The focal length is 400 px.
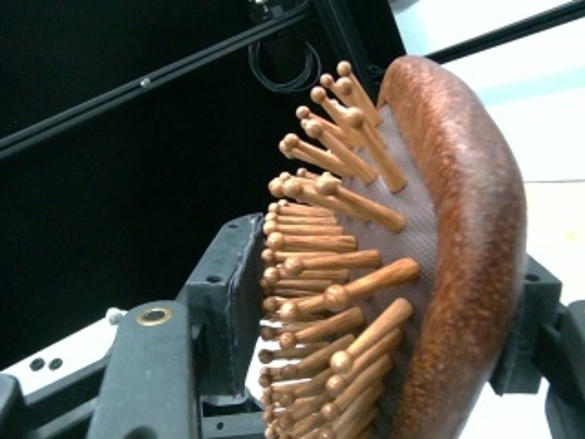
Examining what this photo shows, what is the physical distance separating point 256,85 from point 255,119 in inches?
4.75

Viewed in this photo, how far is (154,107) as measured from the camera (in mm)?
1217

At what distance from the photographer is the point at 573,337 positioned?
0.067 meters

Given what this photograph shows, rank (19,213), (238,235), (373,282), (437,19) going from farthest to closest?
(437,19), (19,213), (238,235), (373,282)

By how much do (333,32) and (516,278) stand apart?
4.869 feet

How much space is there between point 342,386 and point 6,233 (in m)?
1.259

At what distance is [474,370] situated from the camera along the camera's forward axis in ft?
0.204

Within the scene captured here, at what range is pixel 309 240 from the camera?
0.095 meters

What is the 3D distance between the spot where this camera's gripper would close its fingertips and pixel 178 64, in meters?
1.216

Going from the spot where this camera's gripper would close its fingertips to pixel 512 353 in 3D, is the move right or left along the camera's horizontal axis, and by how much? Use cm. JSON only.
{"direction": "right", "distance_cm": 2.8}

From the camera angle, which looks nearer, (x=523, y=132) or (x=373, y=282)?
(x=373, y=282)

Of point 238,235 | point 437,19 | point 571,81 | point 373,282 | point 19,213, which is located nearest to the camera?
point 373,282

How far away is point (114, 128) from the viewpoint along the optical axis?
1.162m

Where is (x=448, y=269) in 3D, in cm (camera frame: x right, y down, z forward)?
(2.5, 0.8, 6.2)

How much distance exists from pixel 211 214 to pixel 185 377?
4.344ft

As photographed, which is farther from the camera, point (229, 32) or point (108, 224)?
point (229, 32)

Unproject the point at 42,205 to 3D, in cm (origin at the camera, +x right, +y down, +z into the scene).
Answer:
(-66.9, -3.7, 111.0)

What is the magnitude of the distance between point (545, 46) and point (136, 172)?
1.315 m

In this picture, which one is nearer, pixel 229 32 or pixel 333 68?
pixel 229 32

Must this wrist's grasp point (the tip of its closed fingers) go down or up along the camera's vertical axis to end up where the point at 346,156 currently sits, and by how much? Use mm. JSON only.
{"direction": "up", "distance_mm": 23}

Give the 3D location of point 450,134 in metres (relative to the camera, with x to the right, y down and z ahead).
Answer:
(0.028, -0.015, 0.068)

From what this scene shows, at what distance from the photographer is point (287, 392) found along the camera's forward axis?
0.284 feet

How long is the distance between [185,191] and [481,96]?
1.114 metres

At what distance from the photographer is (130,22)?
1.176 metres

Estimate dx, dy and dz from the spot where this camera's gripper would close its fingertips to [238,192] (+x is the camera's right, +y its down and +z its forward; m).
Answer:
(-0.202, -0.101, 1.288)

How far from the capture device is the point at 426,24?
55.67 inches

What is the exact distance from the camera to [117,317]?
152mm
